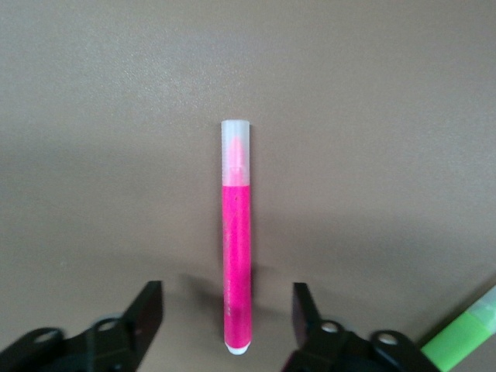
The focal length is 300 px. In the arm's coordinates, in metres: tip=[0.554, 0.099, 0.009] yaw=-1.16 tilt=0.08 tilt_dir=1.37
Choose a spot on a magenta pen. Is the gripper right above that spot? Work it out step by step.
Magenta pen: pixel (236, 248)
Spot straight below the gripper: (230, 293)
Offset right in the picture: about 0.004 m
Offset up in the picture: about 0.026 m
Picture right, in the arm's axes = (cos(yaw), sin(yaw)) = (cos(-1.16), sin(-1.16)) = (0.399, -0.917)
Picture up, in the arm's axes = (-sin(yaw), cos(yaw)) = (0.917, 0.399)
Move = offset right * picture right + offset up * picture up = 0.004 * (0.399, -0.917) + 0.026 * (0.917, 0.399) = (0.025, 0.007) m
Goal = tip + move = (0.554, 0.099) + (0.025, 0.007) = (0.579, 0.106) m
Distance to move = sqrt(0.025^2 + 0.007^2) = 0.026 m
Lined up (within 0.02 m)? 0.026 >= 0.02, so no
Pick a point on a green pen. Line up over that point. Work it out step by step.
Green pen: pixel (459, 336)
Spot straight below the gripper: (230, 293)
Offset right in the picture: about 0.126 m
Offset up in the picture: about -0.024 m
Picture right, in the arm's axes = (cos(yaw), sin(yaw)) = (cos(-1.16), sin(-1.16)) = (0.399, -0.917)
Picture up, in the arm's axes = (-sin(yaw), cos(yaw)) = (0.917, 0.399)
Move = offset right * picture right + offset up * picture up = 0.126 * (0.399, -0.917) + (-0.024) * (0.917, 0.399) = (0.028, -0.125) m
Goal = tip + move = (0.554, 0.099) + (0.028, -0.125) = (0.582, -0.026) m
Distance to move = sqrt(0.028^2 + (-0.125)^2) = 0.128 m
Already lined up (within 0.02 m)? 0.128 >= 0.02, so no
